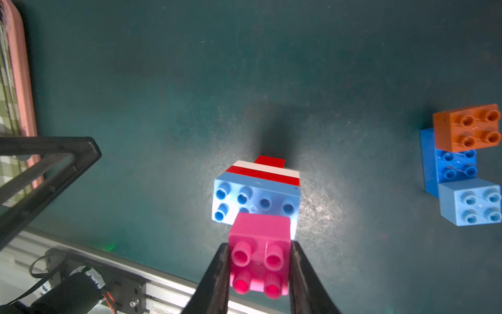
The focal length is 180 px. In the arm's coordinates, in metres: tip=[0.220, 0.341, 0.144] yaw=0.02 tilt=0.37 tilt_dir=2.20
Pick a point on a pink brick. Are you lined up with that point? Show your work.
Pink brick: pixel (259, 234)
Where the gripper would land: (253, 255)
Error right in the picture ≈ 0.004 m
Error up in the picture ≈ 0.017 m
Picture right, in the arm's axes = (cos(yaw), sin(yaw)) = (cos(0.02), sin(0.02)) = (1.000, 0.020)
Picture up, in the arm's axes = (-sin(yaw), cos(yaw)) = (-0.020, 1.000)
Move = error right × picture right + error up × picture up = 0.004 × (1.000, 0.020) + 0.017 × (-0.020, 1.000) = (0.004, 0.017) m
Goal = tip + move = (0.220, 0.341) + (0.004, 0.017) = (0.224, 0.358) m
Distance to move = √(0.004² + 0.017²) = 0.017 m
Lined up (within 0.02 m)? 0.017 < 0.02, so yes
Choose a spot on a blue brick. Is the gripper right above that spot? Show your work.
Blue brick: pixel (454, 166)
Where the gripper would land: (253, 255)
Error right in the picture ≈ 0.167 m
Error up in the picture ≈ 0.031 m
Picture right, in the arm's axes = (cos(yaw), sin(yaw)) = (cos(0.02), sin(0.02)) = (1.000, 0.020)
Picture up, in the arm's axes = (-sin(yaw), cos(yaw)) = (-0.020, 1.000)
Move = error right × picture right + error up × picture up = 0.167 × (1.000, 0.020) + 0.031 × (-0.020, 1.000) = (0.166, 0.034) m
Goal = tip + move = (0.220, 0.341) + (0.166, 0.034) = (0.386, 0.375) m
Distance to move = √(0.166² + 0.034²) = 0.169 m
Lined up (within 0.02 m)? 0.169 ≥ 0.02, so no
